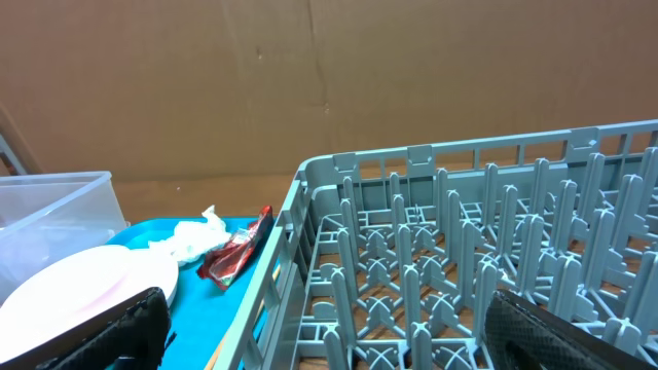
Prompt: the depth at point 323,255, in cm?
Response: 41.4

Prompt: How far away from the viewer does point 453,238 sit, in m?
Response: 0.338

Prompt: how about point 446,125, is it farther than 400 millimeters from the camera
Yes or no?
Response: Yes

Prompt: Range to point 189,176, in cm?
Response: 73.4

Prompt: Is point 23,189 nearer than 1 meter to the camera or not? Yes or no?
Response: Yes

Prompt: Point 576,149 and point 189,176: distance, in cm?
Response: 68.8

